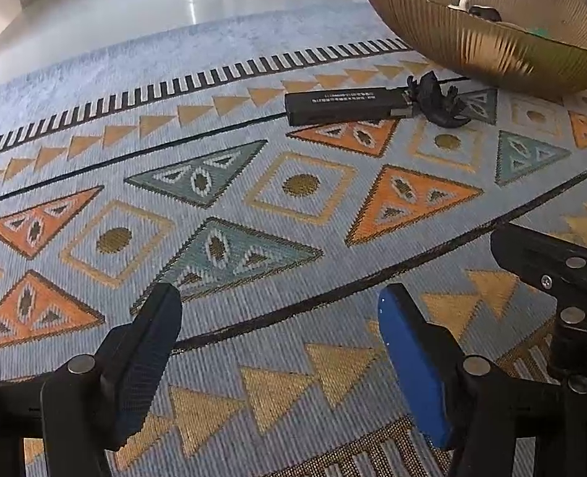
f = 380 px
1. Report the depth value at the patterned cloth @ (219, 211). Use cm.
18.3
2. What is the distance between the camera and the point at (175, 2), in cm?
41.3
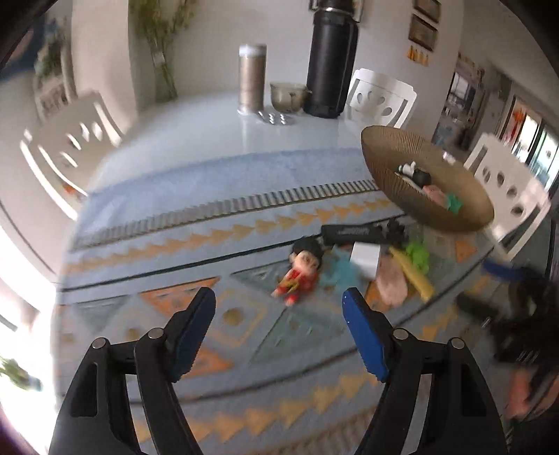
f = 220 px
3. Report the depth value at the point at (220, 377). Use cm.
13.8
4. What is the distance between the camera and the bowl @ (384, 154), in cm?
35.0
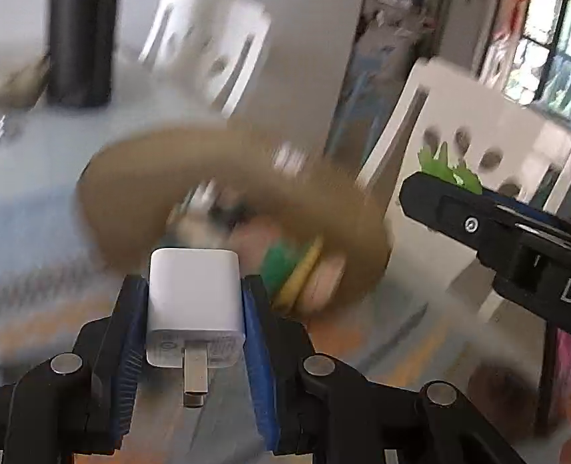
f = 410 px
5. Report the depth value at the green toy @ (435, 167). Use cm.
16.4
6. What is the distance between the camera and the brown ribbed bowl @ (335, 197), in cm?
41.3
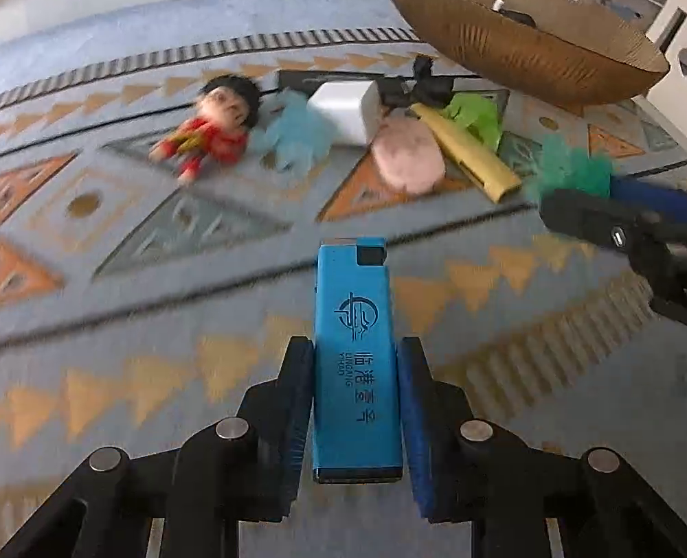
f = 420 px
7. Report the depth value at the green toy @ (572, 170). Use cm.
14.9
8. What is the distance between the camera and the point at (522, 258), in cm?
18.5
